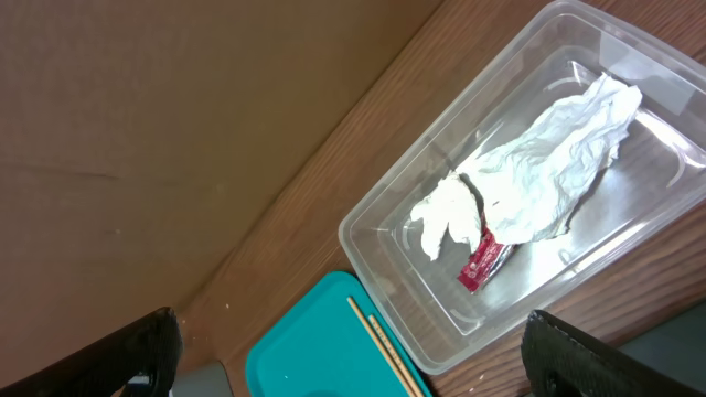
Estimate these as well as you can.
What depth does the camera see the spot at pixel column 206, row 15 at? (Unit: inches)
Approximately 13.7 in.

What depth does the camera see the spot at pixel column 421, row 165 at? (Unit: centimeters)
41.5 cm.

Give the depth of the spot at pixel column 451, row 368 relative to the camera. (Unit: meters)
That's 0.426 m.

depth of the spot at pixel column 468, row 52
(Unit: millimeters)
Close to 454 mm.

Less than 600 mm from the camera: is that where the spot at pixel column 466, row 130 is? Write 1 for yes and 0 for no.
1

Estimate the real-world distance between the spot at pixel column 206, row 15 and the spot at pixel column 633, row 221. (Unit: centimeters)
Around 45.5 cm.

